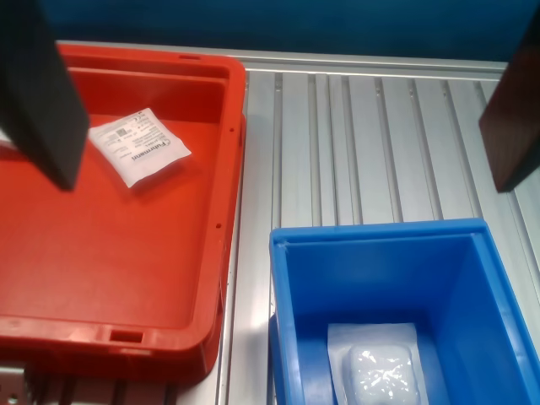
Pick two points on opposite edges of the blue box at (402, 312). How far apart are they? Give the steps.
Actual span ~ 15.1 cm
Edge pixels: (276, 315), (520, 311)
Span in the image = sqrt((520 - 276)**2 + (315 - 311)**2) = 244 px
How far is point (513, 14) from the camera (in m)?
0.67
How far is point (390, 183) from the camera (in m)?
0.54
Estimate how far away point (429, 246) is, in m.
0.36
